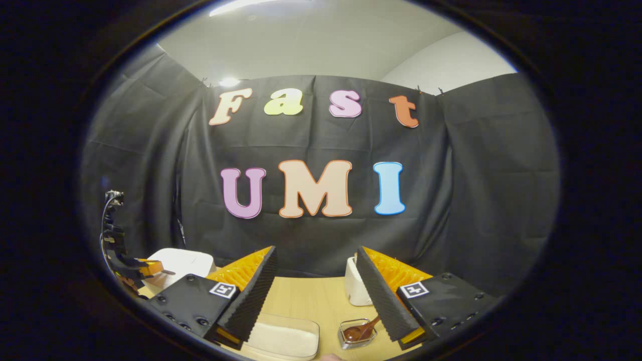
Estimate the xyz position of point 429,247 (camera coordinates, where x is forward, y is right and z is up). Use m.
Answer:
(0.720, 0.644, -0.424)

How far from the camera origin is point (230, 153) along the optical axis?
2.567ft

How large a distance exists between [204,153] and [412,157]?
4.052 ft

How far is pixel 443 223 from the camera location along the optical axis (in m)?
0.736

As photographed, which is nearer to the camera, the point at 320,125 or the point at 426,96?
the point at 320,125

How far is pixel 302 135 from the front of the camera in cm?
83.6

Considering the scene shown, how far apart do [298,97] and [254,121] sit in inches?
13.35

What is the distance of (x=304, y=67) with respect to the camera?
6.136 ft

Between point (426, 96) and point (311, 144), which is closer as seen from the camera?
point (311, 144)

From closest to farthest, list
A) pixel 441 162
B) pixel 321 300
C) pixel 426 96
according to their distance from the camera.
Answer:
pixel 321 300
pixel 441 162
pixel 426 96

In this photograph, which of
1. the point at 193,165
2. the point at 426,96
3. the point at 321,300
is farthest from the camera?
the point at 426,96

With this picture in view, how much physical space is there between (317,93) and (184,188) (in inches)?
41.69

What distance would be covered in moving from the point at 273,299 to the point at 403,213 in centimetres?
78.0

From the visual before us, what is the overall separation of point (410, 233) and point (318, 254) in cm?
51.6

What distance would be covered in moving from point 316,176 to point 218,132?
66.6 centimetres

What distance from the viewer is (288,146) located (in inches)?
32.21

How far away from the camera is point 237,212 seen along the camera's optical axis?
763 millimetres

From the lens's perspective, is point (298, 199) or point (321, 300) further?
point (298, 199)

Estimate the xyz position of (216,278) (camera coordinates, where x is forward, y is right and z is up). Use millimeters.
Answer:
(76, -73, -75)

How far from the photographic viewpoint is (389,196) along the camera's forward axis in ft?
2.614

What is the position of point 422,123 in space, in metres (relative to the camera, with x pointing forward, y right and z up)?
(0.918, 0.741, 0.506)

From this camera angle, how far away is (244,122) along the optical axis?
0.814 m

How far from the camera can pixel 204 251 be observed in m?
0.680
